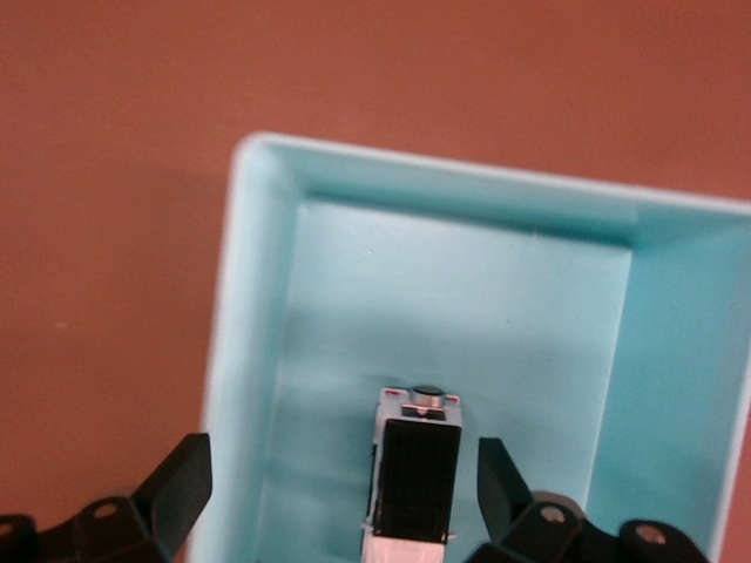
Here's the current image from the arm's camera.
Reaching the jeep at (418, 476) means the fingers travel 1 in right, 2 in down and 3 in forward.
